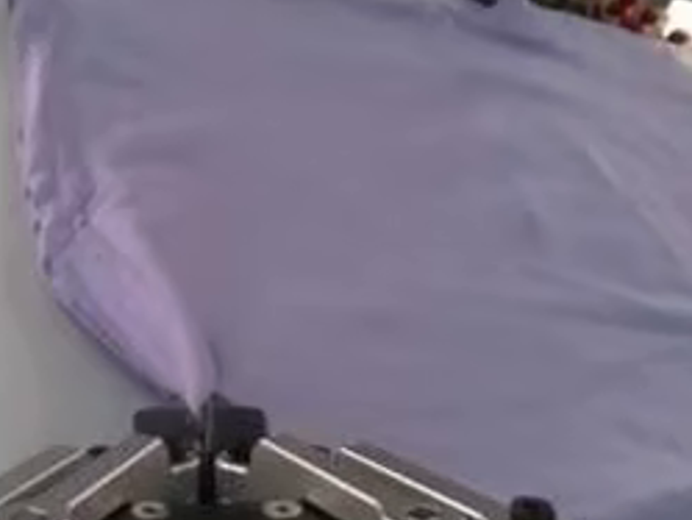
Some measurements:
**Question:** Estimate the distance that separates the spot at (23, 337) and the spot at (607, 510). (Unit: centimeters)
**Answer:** Estimated: 18.9 cm.

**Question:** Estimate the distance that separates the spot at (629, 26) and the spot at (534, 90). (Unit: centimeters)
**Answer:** Estimated: 107.8 cm.

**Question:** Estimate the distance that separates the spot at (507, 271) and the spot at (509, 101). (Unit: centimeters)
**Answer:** Estimated: 17.4 cm.

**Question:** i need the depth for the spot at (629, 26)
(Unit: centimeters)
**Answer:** It's about 155.4 cm away.

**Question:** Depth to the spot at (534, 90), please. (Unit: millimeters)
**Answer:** Roughly 567 mm from the viewpoint.

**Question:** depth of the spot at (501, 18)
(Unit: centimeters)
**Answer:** Estimated at 63.9 cm.

